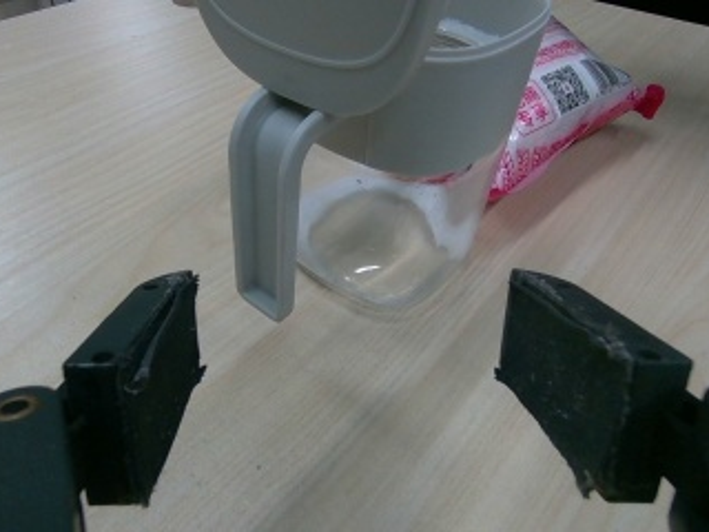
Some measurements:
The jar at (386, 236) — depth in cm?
22.6

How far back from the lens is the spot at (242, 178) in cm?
13.2

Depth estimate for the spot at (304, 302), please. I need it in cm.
19.6

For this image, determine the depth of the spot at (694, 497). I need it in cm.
6.5

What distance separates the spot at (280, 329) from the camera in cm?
18.6

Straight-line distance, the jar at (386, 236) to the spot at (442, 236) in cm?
2.5

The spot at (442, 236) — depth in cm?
22.0

